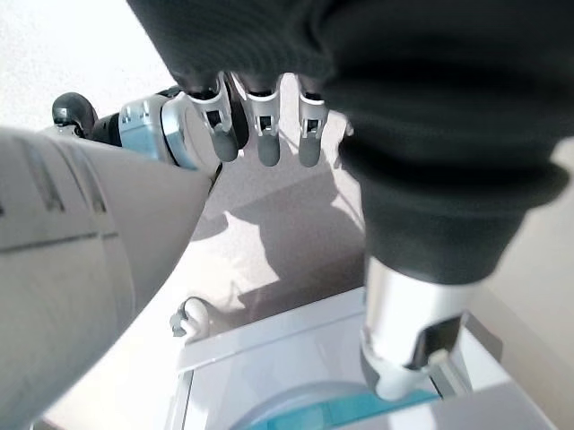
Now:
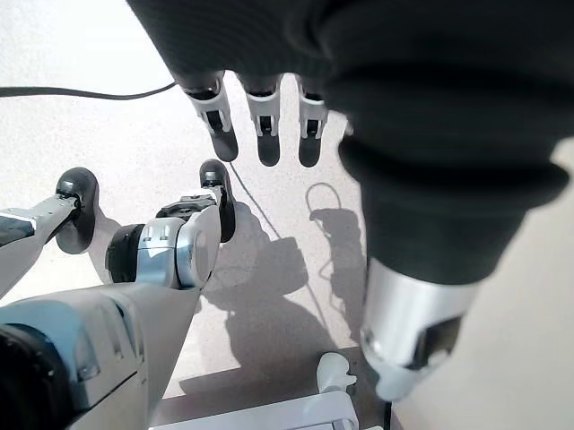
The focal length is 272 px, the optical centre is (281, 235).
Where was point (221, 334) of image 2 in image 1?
[260, 247]
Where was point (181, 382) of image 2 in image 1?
[239, 297]
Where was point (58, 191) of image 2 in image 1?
[56, 121]
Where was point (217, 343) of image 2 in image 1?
[262, 257]
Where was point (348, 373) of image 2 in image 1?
hidden
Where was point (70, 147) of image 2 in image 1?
[52, 71]
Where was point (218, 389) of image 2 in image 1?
[273, 298]
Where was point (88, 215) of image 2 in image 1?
hidden
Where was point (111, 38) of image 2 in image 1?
out of view
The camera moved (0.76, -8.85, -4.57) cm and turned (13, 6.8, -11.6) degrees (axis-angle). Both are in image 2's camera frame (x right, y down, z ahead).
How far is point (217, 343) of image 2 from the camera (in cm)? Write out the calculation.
Same point in image 1: (262, 257)
Lens distortion: small
Without the rotation = (262, 257) rotated by (-13, -6.8, 11.6) degrees = (217, 314)
Disparity in y = 314 - 343 = -29 px
Pixels from centre = 314 - 235 = 79 px
Depth = (focal length * move down - pixels from centre * move ahead) / disparity = (272 * (-8.85) - 79 * (-4.57)) / (-29) = (-2407.2 - (-361.03)) / (-29) = -2046.17 / (-29) = 70.6 cm
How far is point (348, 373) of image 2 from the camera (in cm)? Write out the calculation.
Same point in image 1: hidden, so can't triangulate
Depth ≈ 75.0 cm
